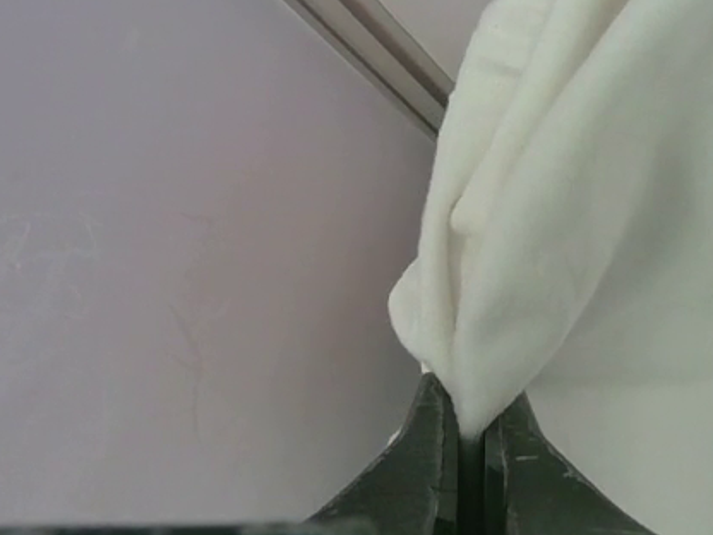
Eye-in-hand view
[request] Is the separation between the point at (461, 40) and the camera under 70 cm? Write 1 for yes and 0 for no.
[reply] 1
[request] Estimate the true distance between the point at (211, 79) and the point at (307, 407). Answer in cm.
[reply] Looks like 22.5 cm.
[request] I need the depth offset of the point at (389, 400) relative to the point at (23, 458), please. Answer in cm.
[reply] Depth difference is 17.6 cm.
[request] how far apart the point at (389, 400) and the point at (461, 40)
Answer in cm.
[reply] That's roughly 27.5 cm.
[request] If I'm looking through this camera, how far away is the point at (307, 407) (cm)?
[reply] It's roughly 52.4 cm from the lens.
[request] Is the point at (393, 528) or is the point at (211, 79) the farther one from the camera?
[reply] The point at (211, 79) is further.
[request] I'd like the distance from the camera to the point at (237, 295). Answer in cm.
[reply] The depth is 46.9 cm.
